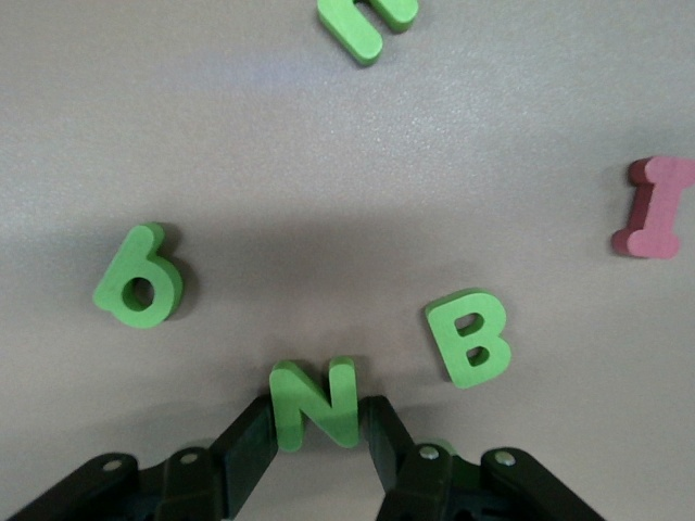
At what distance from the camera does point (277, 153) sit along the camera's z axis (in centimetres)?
13.6

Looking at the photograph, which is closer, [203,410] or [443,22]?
[443,22]

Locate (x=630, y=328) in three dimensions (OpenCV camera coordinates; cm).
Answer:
(9.9, 2.3, 14.7)

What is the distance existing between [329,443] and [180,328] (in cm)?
6.8

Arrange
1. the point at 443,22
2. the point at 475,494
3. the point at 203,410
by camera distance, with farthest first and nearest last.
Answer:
1. the point at 203,410
2. the point at 443,22
3. the point at 475,494

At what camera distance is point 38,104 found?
0.132 meters

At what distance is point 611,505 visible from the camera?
0.525 ft

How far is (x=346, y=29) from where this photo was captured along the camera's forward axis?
0.123 m

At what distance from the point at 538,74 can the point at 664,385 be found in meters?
0.120

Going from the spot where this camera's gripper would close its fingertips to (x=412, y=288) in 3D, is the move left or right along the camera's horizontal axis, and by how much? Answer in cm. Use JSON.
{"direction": "right", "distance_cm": 3.2}

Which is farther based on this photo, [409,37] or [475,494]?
[409,37]

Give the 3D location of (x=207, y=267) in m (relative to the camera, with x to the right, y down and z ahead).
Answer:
(-0.048, 0.002, 0.142)

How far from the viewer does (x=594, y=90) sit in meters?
0.133

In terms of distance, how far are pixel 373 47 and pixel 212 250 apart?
8.2 cm

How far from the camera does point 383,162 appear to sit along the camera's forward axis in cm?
13.6

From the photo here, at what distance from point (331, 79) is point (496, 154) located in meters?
0.058

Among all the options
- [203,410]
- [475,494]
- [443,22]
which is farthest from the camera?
[203,410]

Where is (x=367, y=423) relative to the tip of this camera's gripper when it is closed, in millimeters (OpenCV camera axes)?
(17, -2, -14)

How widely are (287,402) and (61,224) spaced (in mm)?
96

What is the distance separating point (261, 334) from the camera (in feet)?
0.479

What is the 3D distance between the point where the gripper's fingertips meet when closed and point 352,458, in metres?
0.020

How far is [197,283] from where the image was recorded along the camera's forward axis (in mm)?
143

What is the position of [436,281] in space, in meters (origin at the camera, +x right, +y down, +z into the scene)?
(0.029, 0.007, 0.143)

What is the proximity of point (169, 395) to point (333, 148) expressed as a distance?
10.4 cm

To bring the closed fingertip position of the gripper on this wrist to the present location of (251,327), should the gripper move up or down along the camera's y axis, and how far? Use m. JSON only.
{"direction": "up", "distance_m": 0.037}

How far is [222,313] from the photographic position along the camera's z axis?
0.145m

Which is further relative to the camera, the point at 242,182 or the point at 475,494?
the point at 242,182
